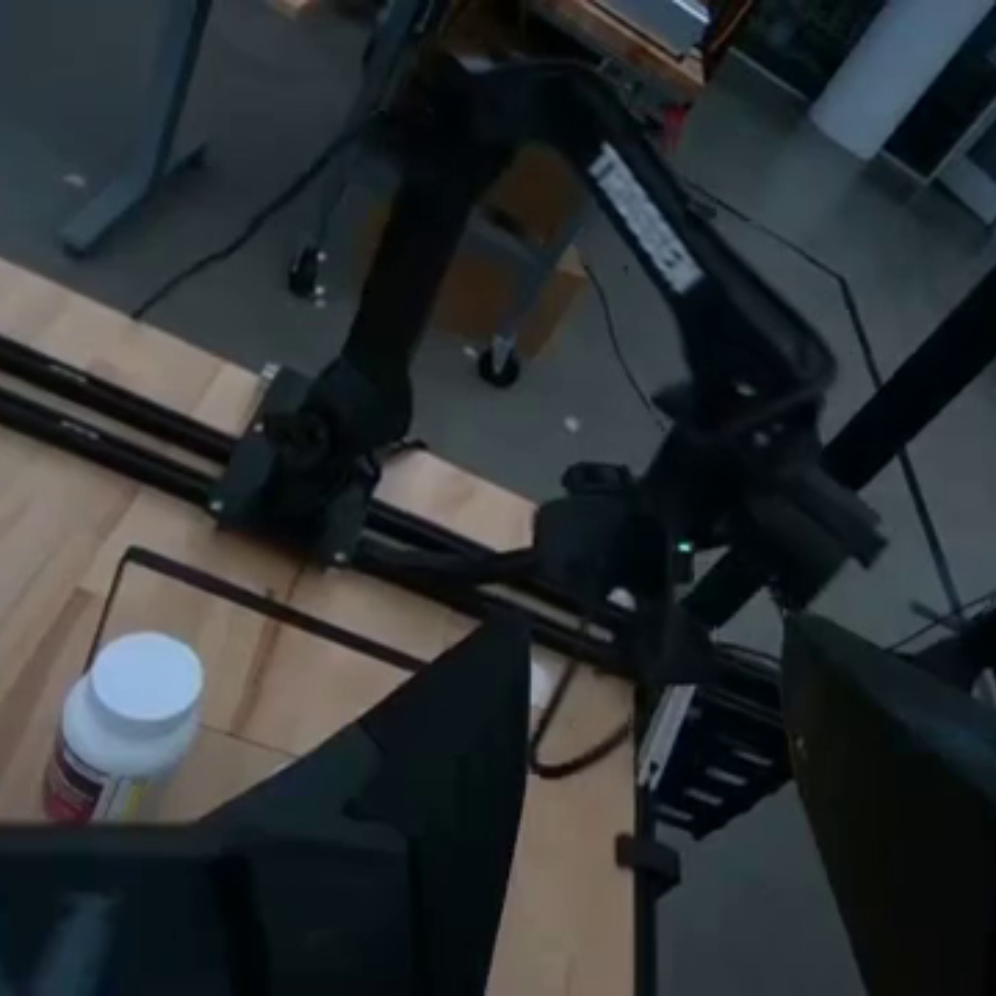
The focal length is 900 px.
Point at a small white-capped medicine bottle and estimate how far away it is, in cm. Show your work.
Location: (131, 715)
Edges: (62, 714), (187, 749)
Size in the image = √((187 − 62)² + (749 − 714)²) = 130 px
Real size ≈ 6.4 cm
Depth = focal length × real size / size in the image = 900 × 6.4 / 130 = 44.3 cm
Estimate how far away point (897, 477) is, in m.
3.894
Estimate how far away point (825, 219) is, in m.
5.541
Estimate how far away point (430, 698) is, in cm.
7.9
